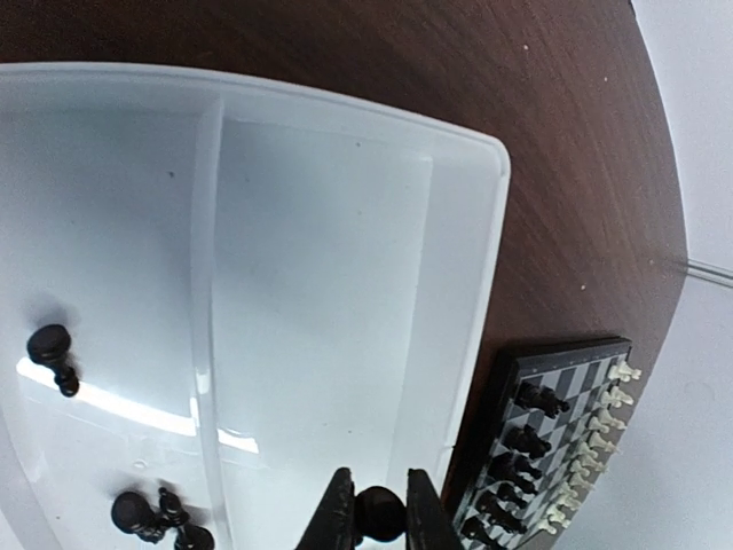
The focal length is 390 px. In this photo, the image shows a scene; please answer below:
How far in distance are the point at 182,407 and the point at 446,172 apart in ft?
0.471

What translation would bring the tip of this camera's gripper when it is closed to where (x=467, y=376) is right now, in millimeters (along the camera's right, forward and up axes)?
(38, 65, 15)

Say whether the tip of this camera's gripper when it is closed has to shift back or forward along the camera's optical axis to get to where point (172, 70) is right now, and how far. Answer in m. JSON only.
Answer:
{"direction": "back", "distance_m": 0.024}

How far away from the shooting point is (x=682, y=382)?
611 millimetres

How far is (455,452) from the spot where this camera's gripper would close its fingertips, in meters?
0.175

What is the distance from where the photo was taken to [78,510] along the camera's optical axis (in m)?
0.107

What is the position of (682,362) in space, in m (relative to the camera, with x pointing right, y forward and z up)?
(0.643, 0.626, -0.160)

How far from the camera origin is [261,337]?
0.140 meters

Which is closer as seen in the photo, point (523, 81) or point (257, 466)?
point (257, 466)

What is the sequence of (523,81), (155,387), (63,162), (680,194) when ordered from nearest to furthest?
(63,162) < (155,387) < (523,81) < (680,194)

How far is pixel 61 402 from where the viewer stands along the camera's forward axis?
99 millimetres

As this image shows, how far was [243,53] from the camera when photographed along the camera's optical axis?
0.360 feet

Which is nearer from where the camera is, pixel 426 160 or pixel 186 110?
pixel 186 110

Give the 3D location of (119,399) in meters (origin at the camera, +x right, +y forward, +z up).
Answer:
(-0.092, 0.112, -0.040)

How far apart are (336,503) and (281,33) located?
145mm

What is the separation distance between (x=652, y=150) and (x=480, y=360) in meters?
0.340

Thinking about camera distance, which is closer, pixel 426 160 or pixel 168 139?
pixel 168 139

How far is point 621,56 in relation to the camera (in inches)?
10.27

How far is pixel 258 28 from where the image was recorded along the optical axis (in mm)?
109

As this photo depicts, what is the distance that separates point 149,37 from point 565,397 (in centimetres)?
36.0

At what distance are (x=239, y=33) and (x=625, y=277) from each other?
1.366ft

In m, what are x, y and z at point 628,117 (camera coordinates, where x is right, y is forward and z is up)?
(0.238, 0.288, 0.161)

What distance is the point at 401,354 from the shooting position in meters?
0.185

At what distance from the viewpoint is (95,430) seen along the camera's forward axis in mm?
108

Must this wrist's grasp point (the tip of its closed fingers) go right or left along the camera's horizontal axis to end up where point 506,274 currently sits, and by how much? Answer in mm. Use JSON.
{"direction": "right", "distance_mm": 77}

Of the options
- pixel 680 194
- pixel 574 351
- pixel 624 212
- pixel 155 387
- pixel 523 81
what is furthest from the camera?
pixel 680 194

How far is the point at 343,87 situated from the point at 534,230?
0.504ft
